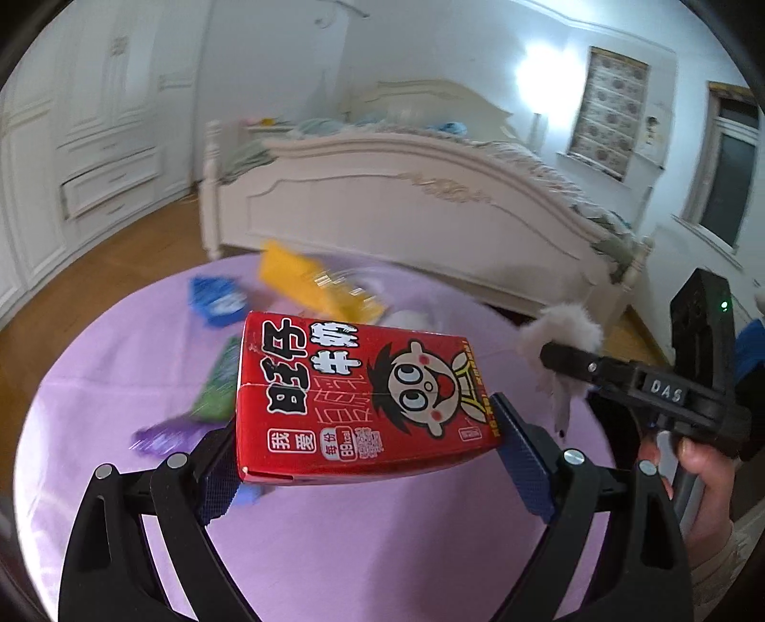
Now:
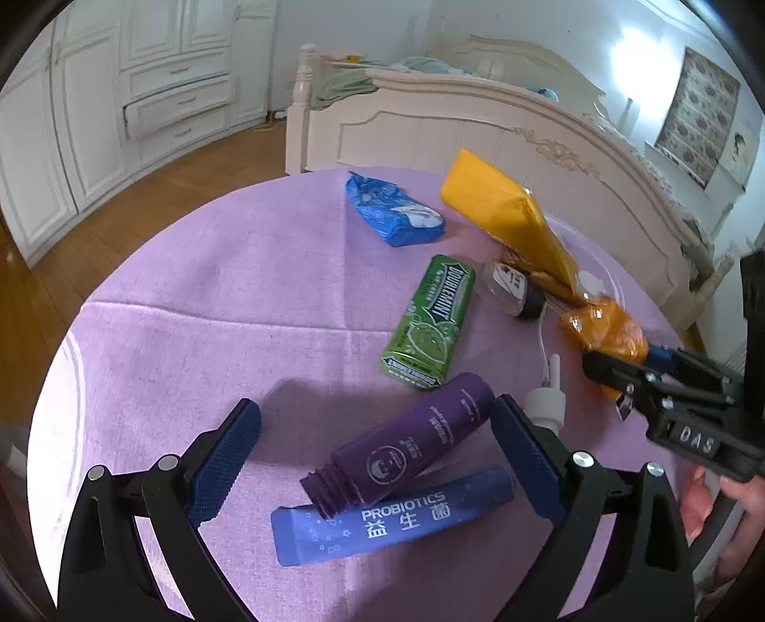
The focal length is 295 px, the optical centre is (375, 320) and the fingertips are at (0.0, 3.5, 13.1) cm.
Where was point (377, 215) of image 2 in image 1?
[198, 310]
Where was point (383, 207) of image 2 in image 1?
[205, 302]
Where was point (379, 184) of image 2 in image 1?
[213, 280]
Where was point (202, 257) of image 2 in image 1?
[105, 348]
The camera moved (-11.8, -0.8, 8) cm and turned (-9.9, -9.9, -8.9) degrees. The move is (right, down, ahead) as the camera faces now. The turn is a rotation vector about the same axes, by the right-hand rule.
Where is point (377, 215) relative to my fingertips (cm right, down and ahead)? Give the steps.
Same point in image 1: (198, 310)
Lens distortion: too large to triangulate
Estimated depth ~ 19.1 cm
Right of the camera ~ 0.2 cm
Down from the camera ~ -7.1 cm
Offset = (right, down, depth) - fingertips = (0.2, -7.1, 19.1) - (0.0, 3.5, 13.1) = (0.2, -10.6, 6.0) cm
If I closed now, would that point be between the fingertips? no
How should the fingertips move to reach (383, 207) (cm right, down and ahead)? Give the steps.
Same point in image 1: (205, 302)
Lens distortion: too large to triangulate
Estimated depth ~ 19.2 cm
Right of the camera ~ 0.5 cm
Down from the camera ~ -7.7 cm
Offset = (right, down, depth) - fingertips = (0.5, -7.7, 19.2) - (0.0, 3.5, 13.1) = (0.5, -11.2, 6.1) cm
If I closed now, would that point be between the fingertips? no
